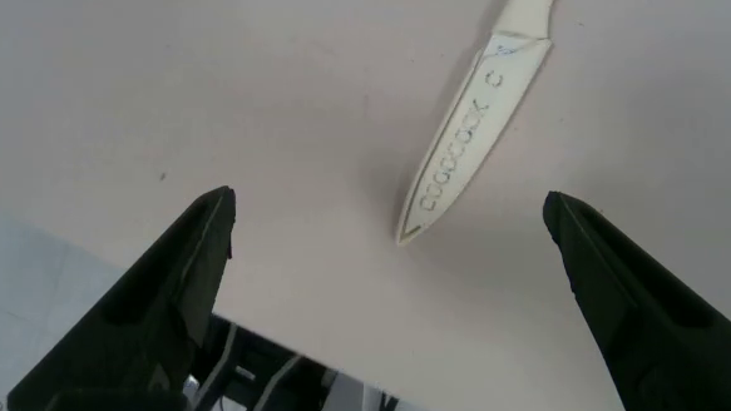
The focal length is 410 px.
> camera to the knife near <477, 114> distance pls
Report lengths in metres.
Around 0.192 m.
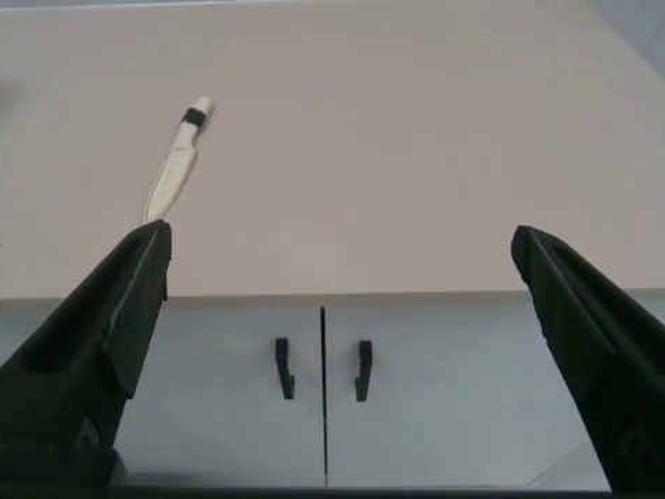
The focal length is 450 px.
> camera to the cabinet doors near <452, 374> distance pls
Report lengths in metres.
Around 0.496 m.
